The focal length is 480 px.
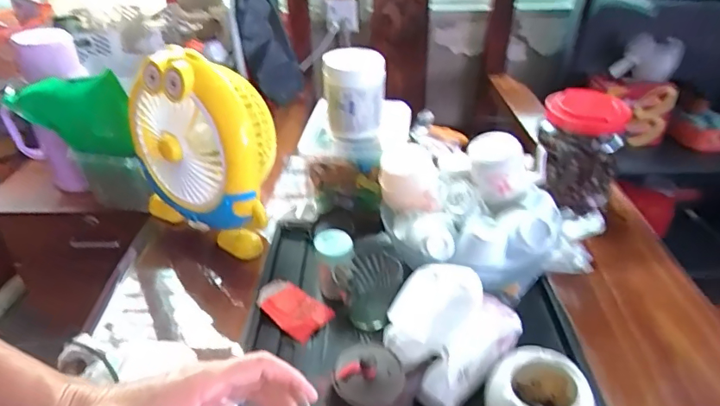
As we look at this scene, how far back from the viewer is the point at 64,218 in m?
0.919

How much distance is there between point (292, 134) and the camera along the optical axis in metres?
1.040

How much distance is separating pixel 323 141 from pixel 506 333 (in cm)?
39.1

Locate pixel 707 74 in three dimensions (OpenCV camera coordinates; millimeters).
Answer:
(869, -321, 1210)

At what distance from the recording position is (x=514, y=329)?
51.8 cm

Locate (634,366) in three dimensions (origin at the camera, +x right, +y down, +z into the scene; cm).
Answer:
(29.2, 17.4, 51.6)

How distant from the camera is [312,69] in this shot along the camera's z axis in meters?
1.402

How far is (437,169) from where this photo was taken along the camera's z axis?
0.657 m

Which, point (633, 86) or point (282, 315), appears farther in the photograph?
point (633, 86)

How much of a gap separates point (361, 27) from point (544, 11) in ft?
1.639

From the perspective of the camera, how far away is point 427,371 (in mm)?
486

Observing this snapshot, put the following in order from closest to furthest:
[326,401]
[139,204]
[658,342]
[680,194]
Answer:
1. [326,401]
2. [658,342]
3. [139,204]
4. [680,194]

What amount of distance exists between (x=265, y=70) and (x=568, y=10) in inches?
32.21

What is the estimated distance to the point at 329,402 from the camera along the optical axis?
463 millimetres

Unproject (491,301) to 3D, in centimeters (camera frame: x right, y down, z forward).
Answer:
(14.4, 10.7, 53.1)

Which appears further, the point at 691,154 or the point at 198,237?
the point at 691,154

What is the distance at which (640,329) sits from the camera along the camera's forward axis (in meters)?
0.551

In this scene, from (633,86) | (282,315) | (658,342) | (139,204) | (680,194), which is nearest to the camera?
(658,342)

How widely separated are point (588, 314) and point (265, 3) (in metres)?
0.970

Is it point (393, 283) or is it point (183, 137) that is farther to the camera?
point (183, 137)

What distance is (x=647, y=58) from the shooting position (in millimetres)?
1169

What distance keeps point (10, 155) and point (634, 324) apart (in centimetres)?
150.3

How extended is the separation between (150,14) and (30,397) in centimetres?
121.7
